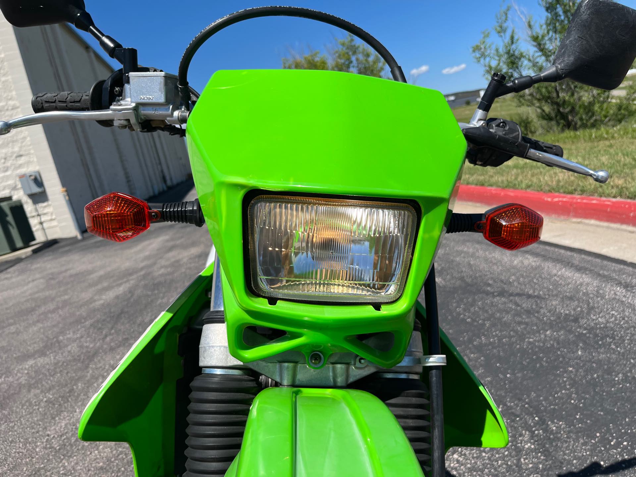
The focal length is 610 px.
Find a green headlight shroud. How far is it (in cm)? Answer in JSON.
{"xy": [319, 164], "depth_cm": 59.1}
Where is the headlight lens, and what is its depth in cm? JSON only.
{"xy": [330, 248], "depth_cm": 62.0}
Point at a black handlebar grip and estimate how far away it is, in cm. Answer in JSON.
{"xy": [61, 102], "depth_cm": 88.3}
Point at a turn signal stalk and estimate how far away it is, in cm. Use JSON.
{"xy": [135, 215], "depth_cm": 72.4}
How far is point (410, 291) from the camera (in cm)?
61.3
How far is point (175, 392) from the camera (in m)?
0.866
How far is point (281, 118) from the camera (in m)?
0.624
